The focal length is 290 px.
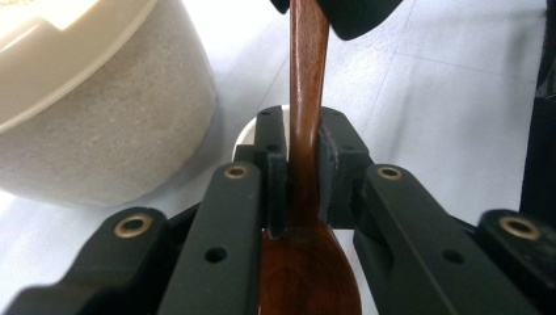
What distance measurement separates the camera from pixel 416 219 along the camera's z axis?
2.37 inches

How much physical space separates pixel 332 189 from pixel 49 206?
26.5cm

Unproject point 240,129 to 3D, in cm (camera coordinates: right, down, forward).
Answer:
(-3.2, -2.4, 24.4)

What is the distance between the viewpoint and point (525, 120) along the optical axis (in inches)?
8.21

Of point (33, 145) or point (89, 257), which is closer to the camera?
point (89, 257)

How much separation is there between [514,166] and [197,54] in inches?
9.13

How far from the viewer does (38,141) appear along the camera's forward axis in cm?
13.0

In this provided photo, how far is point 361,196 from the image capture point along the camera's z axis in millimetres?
76

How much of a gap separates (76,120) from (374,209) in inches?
5.33

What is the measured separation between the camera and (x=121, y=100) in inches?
5.57

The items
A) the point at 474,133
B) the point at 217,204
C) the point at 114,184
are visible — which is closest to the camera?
the point at 217,204

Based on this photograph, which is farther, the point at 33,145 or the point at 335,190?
the point at 33,145

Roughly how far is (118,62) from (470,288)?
14.9cm

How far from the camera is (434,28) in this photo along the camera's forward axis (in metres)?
0.260

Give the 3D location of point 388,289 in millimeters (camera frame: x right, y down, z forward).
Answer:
(25, 30, 64)

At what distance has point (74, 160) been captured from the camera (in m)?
0.149

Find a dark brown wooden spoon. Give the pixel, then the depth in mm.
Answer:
[304,99], 86 mm

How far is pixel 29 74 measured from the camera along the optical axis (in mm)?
98
